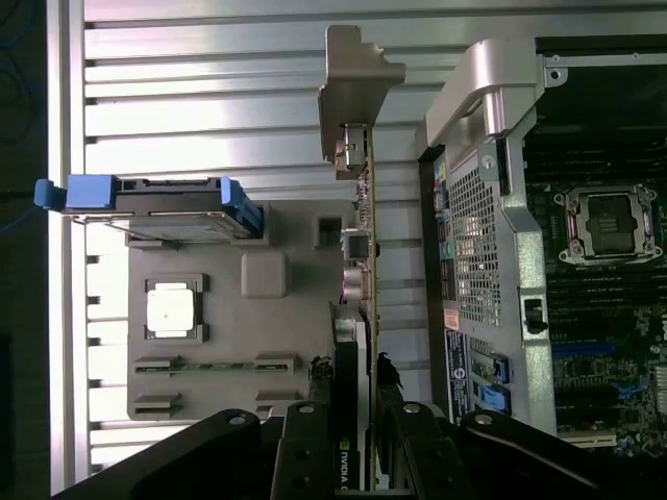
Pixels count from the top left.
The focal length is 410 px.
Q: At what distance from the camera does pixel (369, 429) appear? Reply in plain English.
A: Pixel (369, 429) has a depth from the camera of 0.135m.
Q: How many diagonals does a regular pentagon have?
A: A regular pentagon has five diagonals.
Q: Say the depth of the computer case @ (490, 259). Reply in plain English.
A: The estimated depth of the computer case @ (490, 259) from the camera is 0.277m.
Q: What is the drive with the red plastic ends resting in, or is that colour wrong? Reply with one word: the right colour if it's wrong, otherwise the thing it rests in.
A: Blue
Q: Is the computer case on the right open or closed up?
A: Open, with its insides showing
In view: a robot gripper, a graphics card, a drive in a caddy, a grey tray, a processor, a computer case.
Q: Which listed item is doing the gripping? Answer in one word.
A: Gripper
